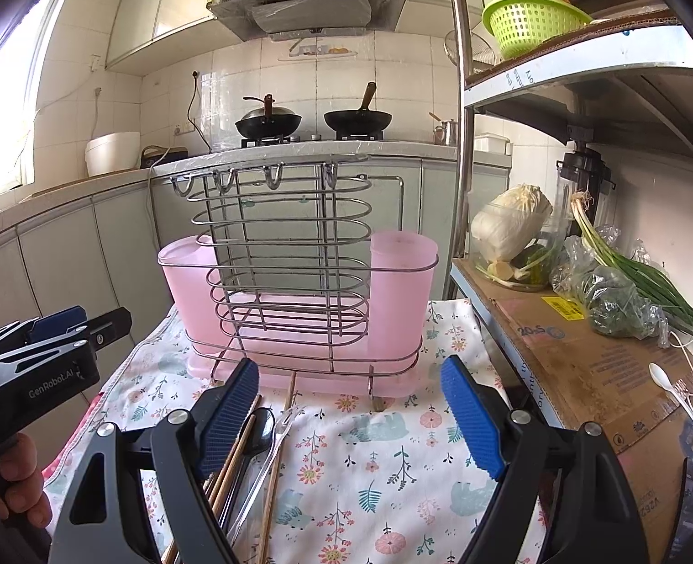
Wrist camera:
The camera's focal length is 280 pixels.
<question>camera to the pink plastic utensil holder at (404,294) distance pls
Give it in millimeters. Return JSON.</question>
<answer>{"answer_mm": 227}</answer>
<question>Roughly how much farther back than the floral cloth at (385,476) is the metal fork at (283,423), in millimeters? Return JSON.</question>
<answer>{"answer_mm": 52}</answer>
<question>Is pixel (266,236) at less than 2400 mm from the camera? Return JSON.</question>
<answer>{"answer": true}</answer>
